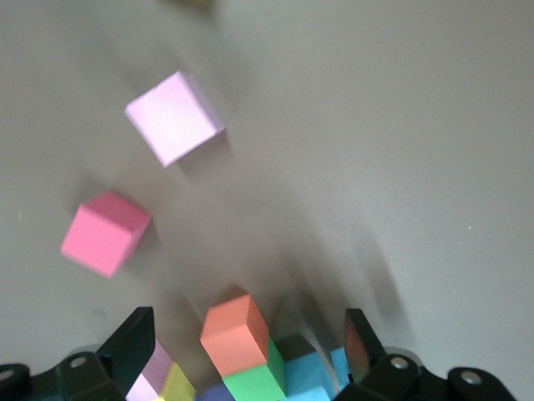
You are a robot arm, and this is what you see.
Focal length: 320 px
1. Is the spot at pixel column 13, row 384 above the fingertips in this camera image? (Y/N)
N
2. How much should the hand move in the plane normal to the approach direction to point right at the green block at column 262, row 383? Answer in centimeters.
0.1 to the right and 17.3 down
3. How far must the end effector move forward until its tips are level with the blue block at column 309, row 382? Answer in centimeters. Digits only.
22.6
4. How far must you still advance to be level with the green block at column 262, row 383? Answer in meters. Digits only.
0.208
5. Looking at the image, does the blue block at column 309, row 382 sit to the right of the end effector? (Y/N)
Y
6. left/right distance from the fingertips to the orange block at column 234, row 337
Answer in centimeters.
3.0 to the left
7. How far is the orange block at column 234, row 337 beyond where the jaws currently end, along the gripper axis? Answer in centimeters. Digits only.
19.7
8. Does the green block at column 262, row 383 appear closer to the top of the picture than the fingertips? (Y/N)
N
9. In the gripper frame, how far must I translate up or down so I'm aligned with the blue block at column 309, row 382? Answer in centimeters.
18.3 down
